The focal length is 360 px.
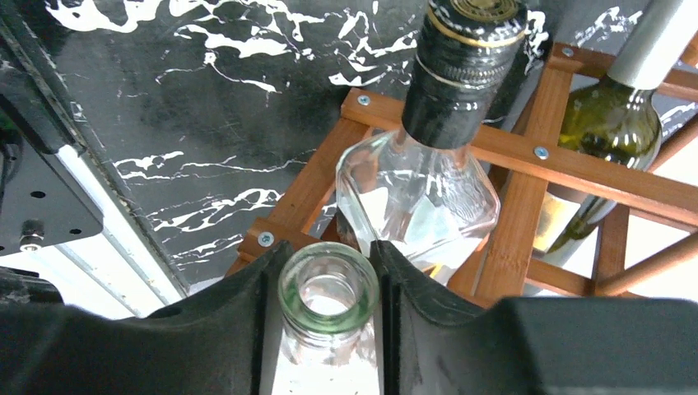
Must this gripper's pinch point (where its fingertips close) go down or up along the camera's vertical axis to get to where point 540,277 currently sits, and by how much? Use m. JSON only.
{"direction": "down", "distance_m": 0.043}

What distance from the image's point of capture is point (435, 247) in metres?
0.16

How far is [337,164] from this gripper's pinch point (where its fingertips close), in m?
0.05

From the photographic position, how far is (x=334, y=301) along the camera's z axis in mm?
130

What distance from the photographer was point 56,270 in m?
0.26

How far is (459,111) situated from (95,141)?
0.603 feet

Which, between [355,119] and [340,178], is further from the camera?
[355,119]

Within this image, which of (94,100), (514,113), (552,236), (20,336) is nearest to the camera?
(20,336)

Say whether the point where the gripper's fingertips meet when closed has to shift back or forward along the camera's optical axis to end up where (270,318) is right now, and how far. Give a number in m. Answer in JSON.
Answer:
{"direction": "back", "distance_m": 0.049}

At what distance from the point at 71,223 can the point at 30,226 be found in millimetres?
20

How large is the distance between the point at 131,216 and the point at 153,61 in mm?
125

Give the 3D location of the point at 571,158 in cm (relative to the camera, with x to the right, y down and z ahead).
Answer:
(12.0, -2.3, 19.2)

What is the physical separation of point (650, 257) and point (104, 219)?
0.36m

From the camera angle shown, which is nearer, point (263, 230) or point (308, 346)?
point (308, 346)

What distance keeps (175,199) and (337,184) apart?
0.13 m

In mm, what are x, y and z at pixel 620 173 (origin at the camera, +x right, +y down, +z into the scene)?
(143, -15, 187)

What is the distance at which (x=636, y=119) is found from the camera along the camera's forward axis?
0.22m

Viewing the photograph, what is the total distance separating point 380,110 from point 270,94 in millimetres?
63

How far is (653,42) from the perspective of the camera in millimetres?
194

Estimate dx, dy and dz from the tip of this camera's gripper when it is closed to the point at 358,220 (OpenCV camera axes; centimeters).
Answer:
(1.2, -0.8, 2.1)

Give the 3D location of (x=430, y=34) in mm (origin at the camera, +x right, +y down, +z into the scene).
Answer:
(23, -48, 103)

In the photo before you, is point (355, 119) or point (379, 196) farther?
point (355, 119)

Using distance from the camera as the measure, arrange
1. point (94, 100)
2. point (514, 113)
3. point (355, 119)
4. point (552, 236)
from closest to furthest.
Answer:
point (94, 100) → point (355, 119) → point (552, 236) → point (514, 113)

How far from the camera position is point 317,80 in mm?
205

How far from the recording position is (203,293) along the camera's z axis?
3.35 inches

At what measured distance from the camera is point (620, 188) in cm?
18.2

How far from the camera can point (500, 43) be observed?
96 mm
